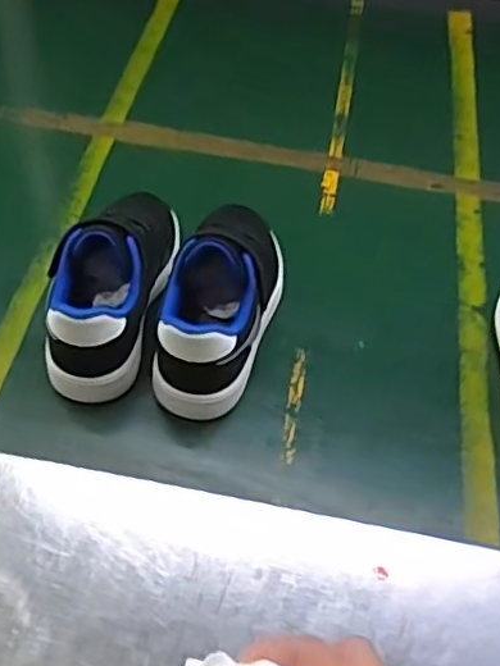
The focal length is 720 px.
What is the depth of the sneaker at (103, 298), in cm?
53.6
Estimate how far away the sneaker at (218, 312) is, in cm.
52.6
